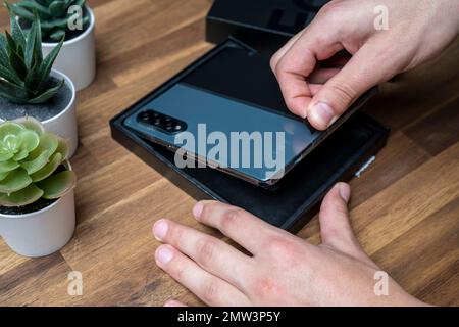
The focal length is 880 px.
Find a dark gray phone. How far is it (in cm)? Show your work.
Pixel: (231, 120)
Edge pixels: (143, 105), (324, 138)
Apparent size = √((324 - 143)² + (138 - 105)²) = 184 px
True size ≈ 15.4 cm
Depth = focal length × true size / apparent size = 880 × 15.4 / 184 = 73.7 cm
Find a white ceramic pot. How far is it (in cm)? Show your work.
Pixel: (65, 118)
Edge pixels: (61, 73), (68, 156)
Apparent size = √((68 - 61)² + (156 - 73)²) = 83 px
True size ≈ 6.9 cm
Depth = focal length × true size / apparent size = 880 × 6.9 / 83 = 73.2 cm
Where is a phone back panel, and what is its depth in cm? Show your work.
Pixel: (227, 125)
Edge pixels: (140, 108), (305, 149)
Apparent size = √((305 - 140)² + (149 - 108)²) = 170 px
True size ≈ 14.2 cm
Depth = focal length × true size / apparent size = 880 × 14.2 / 170 = 73.5 cm
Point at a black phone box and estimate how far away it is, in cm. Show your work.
Pixel: (261, 93)
Edge pixels: (126, 109), (359, 169)
Apparent size = √((359 - 126)² + (169 - 109)²) = 241 px
True size ≈ 20.2 cm
Depth = focal length × true size / apparent size = 880 × 20.2 / 241 = 73.8 cm
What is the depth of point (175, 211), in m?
0.722
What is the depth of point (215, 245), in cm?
66.4
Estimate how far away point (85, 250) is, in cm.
69.4
